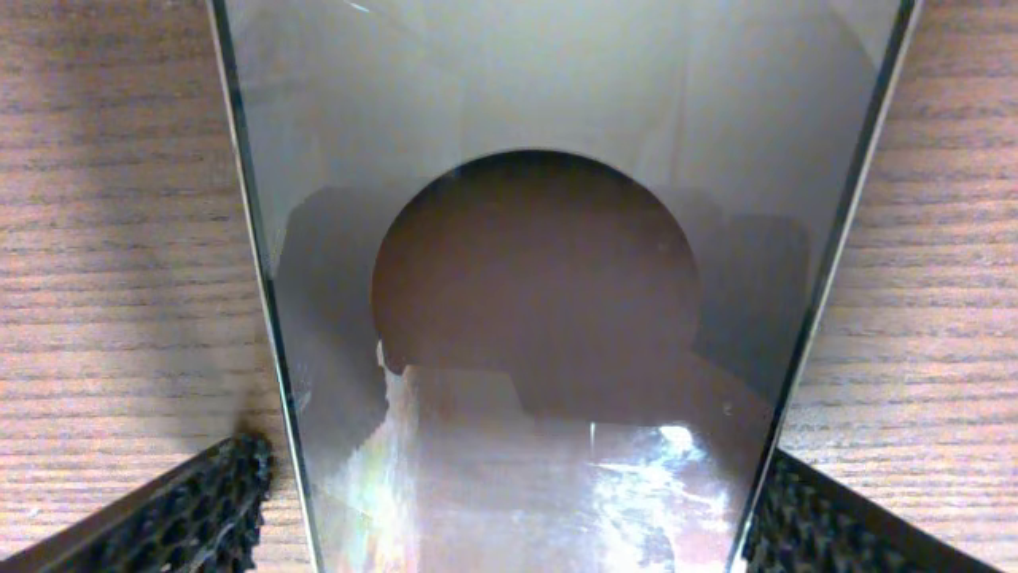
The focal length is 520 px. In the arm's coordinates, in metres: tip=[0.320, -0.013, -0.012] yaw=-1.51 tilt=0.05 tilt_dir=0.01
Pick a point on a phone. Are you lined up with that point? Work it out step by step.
Phone: pixel (552, 175)
Spot straight below the gripper: (507, 469)
Error right in the picture ≈ 0.006 m
Error up in the picture ≈ 0.055 m
Picture right, in the arm's axes = (cos(yaw), sin(yaw)) = (cos(-1.51), sin(-1.51)) = (0.061, -0.998)
Picture up, in the arm's axes = (-sin(yaw), cos(yaw)) = (0.998, 0.061)
Move = error right · picture right + error up · picture up = 0.006 · (0.061, -0.998) + 0.055 · (0.998, 0.061) = (0.055, -0.003) m
Goal = tip + move = (0.320, -0.013) + (0.055, -0.003) = (0.375, -0.016) m
Distance to move = √(0.055² + (-0.003)²) = 0.055 m
Lined up (within 0.02 m)? 0.055 ≥ 0.02, so no
